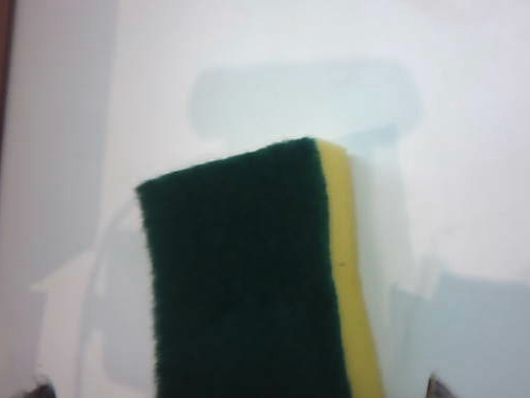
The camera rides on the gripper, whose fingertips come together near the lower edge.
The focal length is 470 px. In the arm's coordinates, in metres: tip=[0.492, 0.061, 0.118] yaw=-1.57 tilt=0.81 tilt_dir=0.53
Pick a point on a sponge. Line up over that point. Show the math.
Sponge: pixel (265, 368)
Where the gripper would land: (330, 350)
Gap right in the image ≈ -0.021 m
Gap up in the image ≈ -0.007 m
Image right, in the arm's axes = (cos(yaw), sin(yaw)) = (cos(-1.57), sin(-1.57)) = (0.001, -1.000)
Image up, in the arm's axes = (-sin(yaw), cos(yaw)) = (1.000, 0.001)
Move = gap right * image right + gap up * image up = -0.021 * (0.001, -1.000) + (-0.007) * (1.000, 0.001) = (-0.007, 0.021) m
New position = tip + move = (0.492, 0.061) + (-0.007, 0.021) = (0.485, 0.082) m
Distance to move = sqrt((-0.007)^2 + 0.021^2) = 0.022 m
Lined up to begin with (within 0.02 m)? 0.022 >= 0.02, so no
